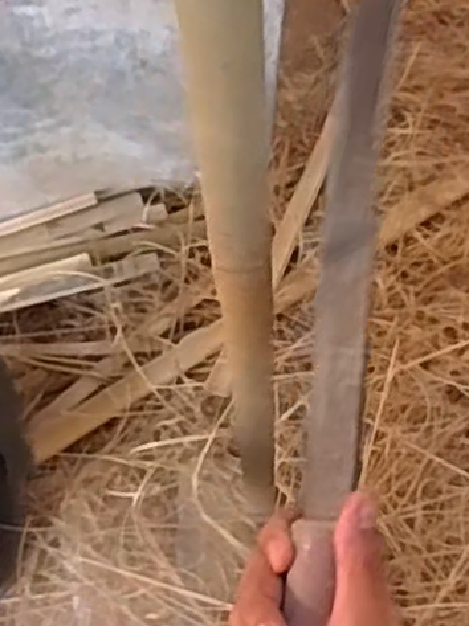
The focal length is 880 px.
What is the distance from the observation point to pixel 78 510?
0.957 metres

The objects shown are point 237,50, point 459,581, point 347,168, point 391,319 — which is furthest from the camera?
point 391,319

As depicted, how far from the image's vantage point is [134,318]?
41.99 inches

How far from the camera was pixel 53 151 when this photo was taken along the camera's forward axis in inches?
40.27

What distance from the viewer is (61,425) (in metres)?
0.982

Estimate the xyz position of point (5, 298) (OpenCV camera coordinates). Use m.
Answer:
(-0.263, -0.016, 1.017)

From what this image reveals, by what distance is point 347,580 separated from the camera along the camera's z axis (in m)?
0.364

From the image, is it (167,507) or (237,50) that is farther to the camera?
(167,507)

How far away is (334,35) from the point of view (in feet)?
4.262

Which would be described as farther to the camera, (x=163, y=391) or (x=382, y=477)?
(x=163, y=391)

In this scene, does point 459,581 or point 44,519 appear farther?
point 44,519

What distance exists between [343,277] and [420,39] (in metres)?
0.945

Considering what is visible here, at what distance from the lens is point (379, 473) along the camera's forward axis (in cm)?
88.2

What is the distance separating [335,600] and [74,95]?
0.727m

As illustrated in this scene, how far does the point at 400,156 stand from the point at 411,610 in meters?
0.561

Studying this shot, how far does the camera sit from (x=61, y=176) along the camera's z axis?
3.492 ft

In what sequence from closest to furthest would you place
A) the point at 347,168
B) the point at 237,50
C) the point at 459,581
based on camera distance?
the point at 237,50 → the point at 347,168 → the point at 459,581

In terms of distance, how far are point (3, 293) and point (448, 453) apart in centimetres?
53.0

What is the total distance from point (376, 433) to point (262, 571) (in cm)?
51.6

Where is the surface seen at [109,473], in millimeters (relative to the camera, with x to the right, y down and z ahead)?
(-138, 177, 959)

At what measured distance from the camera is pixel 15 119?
951mm

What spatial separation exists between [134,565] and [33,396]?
23.1cm

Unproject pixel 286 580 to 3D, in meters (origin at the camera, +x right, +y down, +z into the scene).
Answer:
(0.024, 0.123, 0.393)
